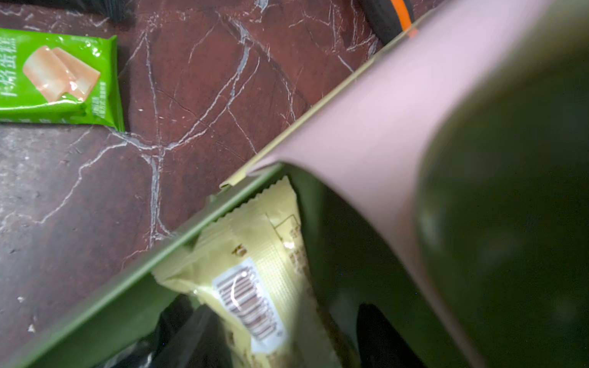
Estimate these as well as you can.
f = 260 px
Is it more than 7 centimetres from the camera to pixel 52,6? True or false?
true
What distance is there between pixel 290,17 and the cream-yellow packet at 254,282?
around 20.0 centimetres
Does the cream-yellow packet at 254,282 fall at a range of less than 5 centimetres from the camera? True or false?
false
